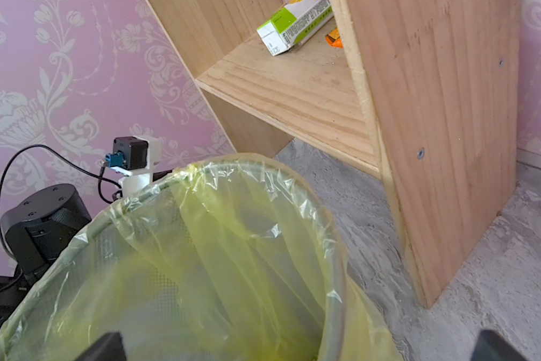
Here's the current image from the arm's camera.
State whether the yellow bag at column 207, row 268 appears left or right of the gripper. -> Left.
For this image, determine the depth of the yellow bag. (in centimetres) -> 32.7 cm.
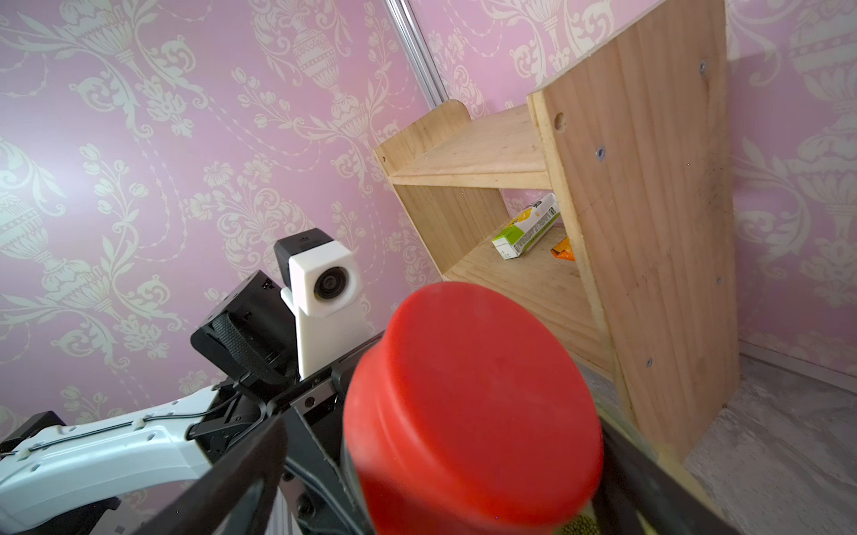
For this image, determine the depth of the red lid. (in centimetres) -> 6.5 cm.
